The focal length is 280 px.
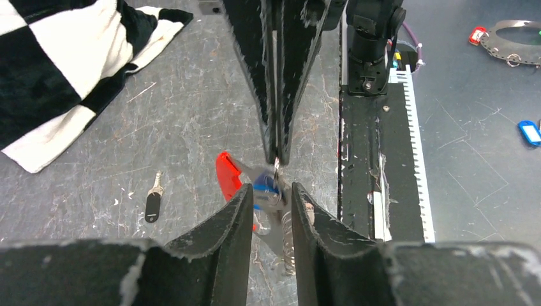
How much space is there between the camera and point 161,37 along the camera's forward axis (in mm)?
611

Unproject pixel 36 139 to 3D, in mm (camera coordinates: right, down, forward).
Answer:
(-415, -24, 474)

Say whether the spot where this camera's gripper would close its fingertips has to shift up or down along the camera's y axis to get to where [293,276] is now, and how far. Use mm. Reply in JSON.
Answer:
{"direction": "down", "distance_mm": 147}

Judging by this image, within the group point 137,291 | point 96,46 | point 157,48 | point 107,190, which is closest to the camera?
point 137,291

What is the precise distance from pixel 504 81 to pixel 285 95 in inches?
22.08

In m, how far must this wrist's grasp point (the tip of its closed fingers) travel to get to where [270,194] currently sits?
0.019

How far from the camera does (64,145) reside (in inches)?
19.41

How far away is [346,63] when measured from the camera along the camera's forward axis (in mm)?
542

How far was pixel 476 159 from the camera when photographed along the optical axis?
1.392ft

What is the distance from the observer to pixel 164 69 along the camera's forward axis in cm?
57.8

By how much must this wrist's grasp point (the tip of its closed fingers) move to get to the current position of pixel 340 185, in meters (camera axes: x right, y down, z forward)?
(0.104, 0.031, 0.276)

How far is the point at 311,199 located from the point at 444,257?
3.42 inches

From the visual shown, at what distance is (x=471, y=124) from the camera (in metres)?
0.454

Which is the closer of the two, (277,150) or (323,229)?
(323,229)

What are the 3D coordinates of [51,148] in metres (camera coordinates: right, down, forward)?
(-0.397, -0.010, 0.484)

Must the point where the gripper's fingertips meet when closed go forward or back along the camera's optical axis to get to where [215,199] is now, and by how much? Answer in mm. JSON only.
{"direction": "forward", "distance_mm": 280}

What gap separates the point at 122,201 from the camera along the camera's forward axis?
44.1cm

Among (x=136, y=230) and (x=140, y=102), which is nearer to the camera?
(x=136, y=230)

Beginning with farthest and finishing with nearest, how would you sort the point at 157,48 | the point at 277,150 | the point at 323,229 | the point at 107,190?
1. the point at 157,48
2. the point at 107,190
3. the point at 277,150
4. the point at 323,229

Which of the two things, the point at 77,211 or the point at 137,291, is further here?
the point at 77,211

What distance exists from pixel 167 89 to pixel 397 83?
44.3 centimetres

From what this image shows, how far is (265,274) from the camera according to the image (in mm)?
373

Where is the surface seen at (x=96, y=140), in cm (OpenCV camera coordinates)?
(-32.8, -2.5, 50.3)

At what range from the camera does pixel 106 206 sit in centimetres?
43.9

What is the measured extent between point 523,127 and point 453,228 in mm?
220

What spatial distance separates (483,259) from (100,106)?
2.053 ft

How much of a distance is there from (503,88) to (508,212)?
236 millimetres
